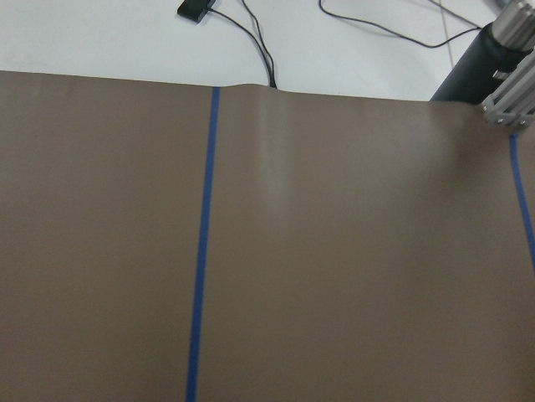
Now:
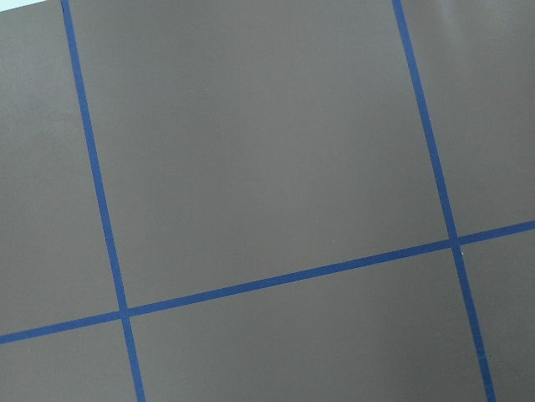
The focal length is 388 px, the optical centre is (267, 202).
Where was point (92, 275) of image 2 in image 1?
out of view
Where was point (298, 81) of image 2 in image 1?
[127, 176]
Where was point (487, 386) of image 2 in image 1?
out of view
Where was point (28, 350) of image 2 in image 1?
out of view
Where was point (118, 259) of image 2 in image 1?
out of view
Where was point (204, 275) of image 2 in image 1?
out of view
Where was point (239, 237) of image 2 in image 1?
[9, 318]
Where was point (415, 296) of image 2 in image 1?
out of view
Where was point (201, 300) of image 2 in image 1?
out of view
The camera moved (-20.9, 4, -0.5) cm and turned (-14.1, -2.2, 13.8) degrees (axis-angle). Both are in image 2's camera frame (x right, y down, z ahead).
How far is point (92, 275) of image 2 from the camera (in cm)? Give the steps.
Match in image 1: out of view, so can't triangulate
Depth ≈ 47.3 cm
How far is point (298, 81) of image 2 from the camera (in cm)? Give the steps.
Match in image 1: (127, 176)
Lens distortion: small
Without the rotation = (127, 176) rotated by (14.1, 2.2, -13.8) degrees = (125, 113)
Disparity in x = 125 - 298 = -173 px
Pixels from centre = 125 - 267 = -142 px
Depth = (focal length × move right - pixels from centre × move ahead) / disparity = (388 × (-20.9) - (-142) × (-0.5)) / (-173) = (-8109.2 - 71) / (-173) = -8180.2 / (-173) = 47.3 cm
